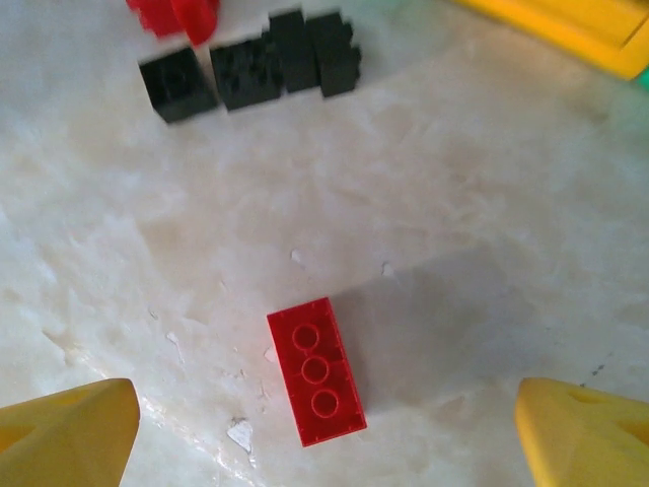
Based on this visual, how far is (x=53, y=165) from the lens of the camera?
9.38 inches

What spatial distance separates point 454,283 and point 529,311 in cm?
4.2

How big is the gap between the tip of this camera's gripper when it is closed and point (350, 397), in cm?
10.3

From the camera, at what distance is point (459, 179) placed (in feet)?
0.746

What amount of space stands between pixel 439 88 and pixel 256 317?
0.562 feet

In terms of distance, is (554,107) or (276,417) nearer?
(276,417)

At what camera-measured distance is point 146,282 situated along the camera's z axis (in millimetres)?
224

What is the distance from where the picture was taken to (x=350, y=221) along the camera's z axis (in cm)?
22.6

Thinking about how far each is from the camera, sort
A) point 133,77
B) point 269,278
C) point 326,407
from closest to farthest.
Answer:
point 326,407 → point 269,278 → point 133,77

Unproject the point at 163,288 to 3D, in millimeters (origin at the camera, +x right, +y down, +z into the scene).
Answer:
(-90, 23, 223)

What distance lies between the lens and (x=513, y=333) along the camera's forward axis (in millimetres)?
212

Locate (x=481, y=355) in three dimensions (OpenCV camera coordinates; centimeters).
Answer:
(8.3, 5.7, 21.0)

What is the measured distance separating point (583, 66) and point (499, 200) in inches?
3.95

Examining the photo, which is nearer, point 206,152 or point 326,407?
point 326,407

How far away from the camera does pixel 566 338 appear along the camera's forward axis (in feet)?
0.689

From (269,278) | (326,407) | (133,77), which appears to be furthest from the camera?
(133,77)

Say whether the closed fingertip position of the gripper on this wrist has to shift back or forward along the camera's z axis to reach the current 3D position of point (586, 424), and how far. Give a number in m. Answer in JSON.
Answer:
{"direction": "back", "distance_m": 0.023}

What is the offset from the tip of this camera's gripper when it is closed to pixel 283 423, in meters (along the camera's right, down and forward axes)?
(-0.022, 0.057, 0.115)

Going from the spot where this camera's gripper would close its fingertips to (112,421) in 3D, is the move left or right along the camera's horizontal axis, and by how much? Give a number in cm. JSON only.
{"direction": "left", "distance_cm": 4.6}

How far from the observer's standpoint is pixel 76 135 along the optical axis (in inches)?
9.49

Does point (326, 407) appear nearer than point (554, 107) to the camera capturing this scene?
Yes

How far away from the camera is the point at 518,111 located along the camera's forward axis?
0.765 ft

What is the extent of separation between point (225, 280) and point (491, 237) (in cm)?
15.0

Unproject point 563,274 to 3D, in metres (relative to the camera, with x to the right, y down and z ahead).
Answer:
(0.130, 0.015, 0.216)

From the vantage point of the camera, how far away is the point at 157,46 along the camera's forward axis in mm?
250

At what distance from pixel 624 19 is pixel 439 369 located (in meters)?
0.196

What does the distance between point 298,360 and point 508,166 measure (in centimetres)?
15.9
